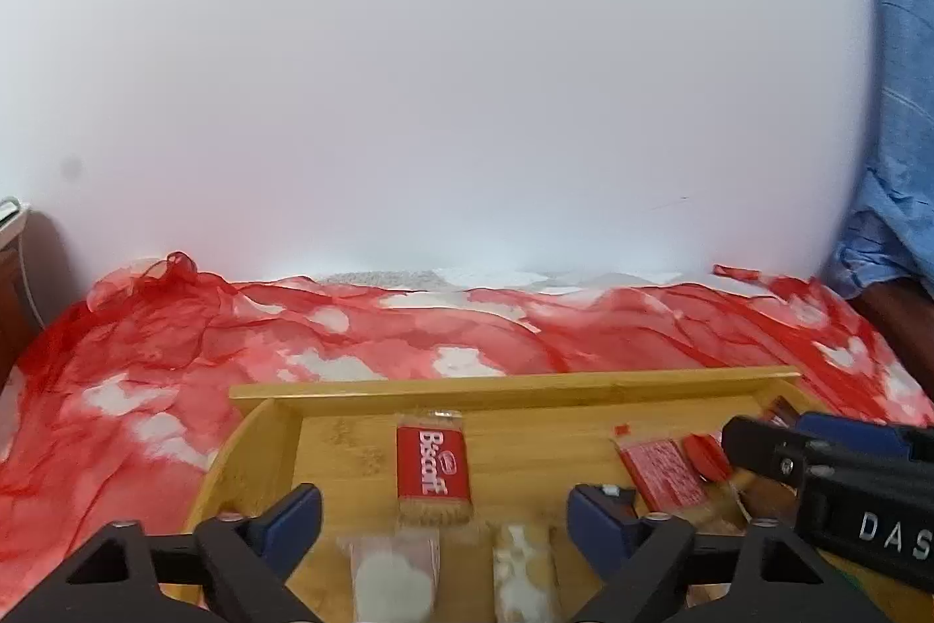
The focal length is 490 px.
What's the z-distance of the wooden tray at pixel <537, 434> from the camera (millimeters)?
roughly 268 millimeters
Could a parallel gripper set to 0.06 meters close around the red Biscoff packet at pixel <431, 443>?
yes
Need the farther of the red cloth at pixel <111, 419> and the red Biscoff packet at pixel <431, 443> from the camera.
the red cloth
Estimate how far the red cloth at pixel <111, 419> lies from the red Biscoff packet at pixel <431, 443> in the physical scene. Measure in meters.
roughly 0.231 meters
